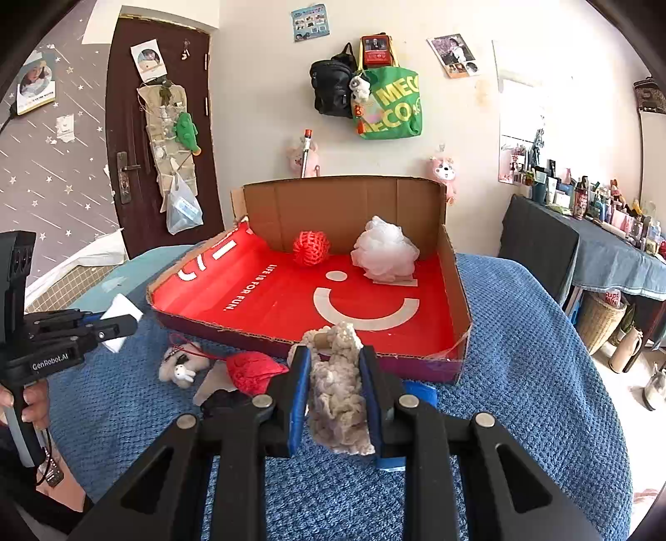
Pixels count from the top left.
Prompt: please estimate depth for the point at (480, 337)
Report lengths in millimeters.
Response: Somewhere near 247 millimeters.

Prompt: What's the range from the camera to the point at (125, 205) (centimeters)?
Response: About 87.2 centimeters from the camera.

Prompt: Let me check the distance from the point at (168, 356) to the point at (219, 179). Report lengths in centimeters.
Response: Looks like 163.4 centimeters.

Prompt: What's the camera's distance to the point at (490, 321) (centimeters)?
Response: Looks like 26.8 centimeters.

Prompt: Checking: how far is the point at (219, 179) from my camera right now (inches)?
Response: I'd say 59.3 inches.

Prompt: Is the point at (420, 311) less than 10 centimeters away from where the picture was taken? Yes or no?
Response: No.

